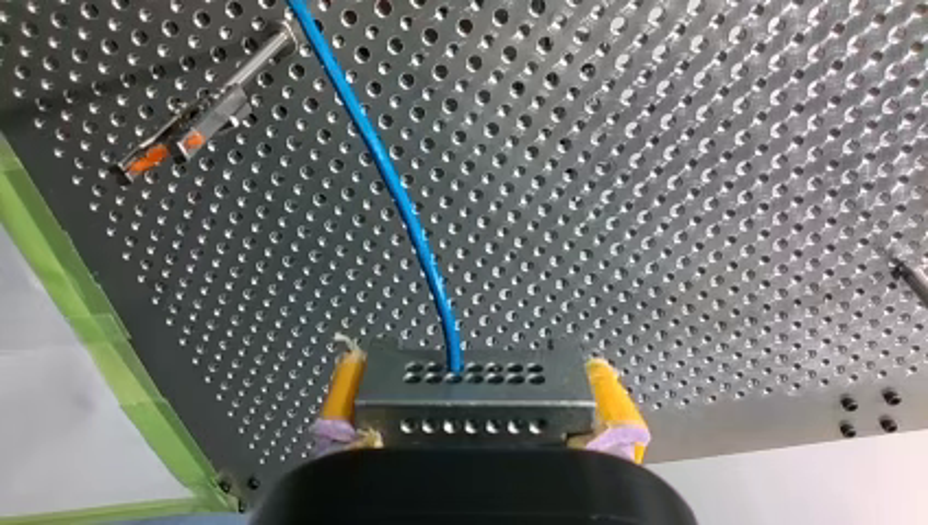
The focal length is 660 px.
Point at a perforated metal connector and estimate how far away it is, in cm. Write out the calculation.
Pixel: (517, 399)
Opposite edges: (360, 391), (594, 402)
Apparent size = √((594 − 360)² + (402 − 391)²) = 234 px
Actual size ≈ 4.0 cm
Distance from the camera = focal length × actual size ÷ apparent size = 660 × 4.0 ÷ 234 = 11.3 cm
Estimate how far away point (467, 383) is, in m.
0.116
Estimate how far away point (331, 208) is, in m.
0.430
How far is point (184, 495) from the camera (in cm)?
63.0
